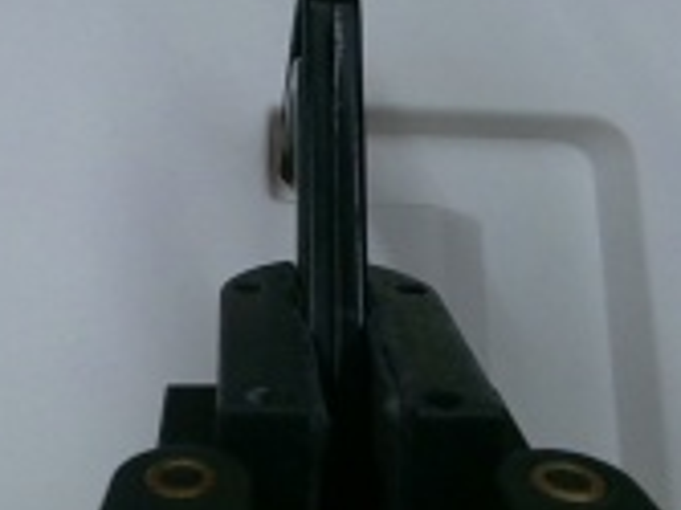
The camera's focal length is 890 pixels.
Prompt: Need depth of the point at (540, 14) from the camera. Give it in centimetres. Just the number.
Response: 14.7

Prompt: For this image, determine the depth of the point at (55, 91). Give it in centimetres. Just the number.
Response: 14.3

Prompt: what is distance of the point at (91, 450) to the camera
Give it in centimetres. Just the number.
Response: 11.9

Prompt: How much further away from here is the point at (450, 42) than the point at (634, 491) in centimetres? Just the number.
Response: 7.2

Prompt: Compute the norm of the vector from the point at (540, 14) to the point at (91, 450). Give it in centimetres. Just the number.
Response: 9.7

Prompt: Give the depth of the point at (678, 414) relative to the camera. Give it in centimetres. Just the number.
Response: 12.8

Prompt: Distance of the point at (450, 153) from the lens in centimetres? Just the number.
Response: 14.3

